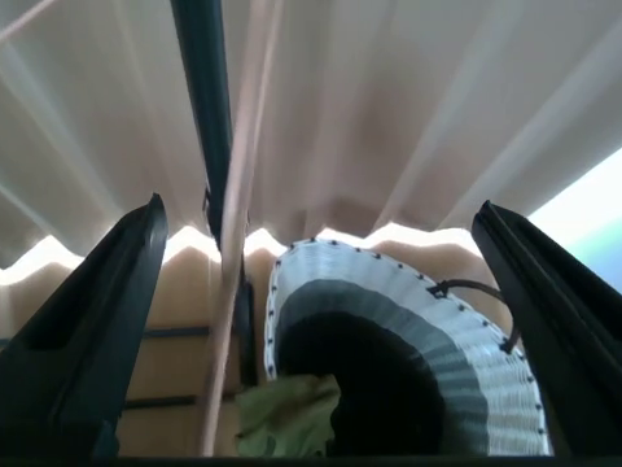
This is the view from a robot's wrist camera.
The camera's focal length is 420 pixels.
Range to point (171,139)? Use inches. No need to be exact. around 30 in
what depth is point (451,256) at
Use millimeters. around 1150 mm
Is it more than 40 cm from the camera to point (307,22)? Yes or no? yes
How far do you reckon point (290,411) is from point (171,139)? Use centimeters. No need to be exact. around 52 cm
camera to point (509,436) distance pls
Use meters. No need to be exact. around 0.69 m
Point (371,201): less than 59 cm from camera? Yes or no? no
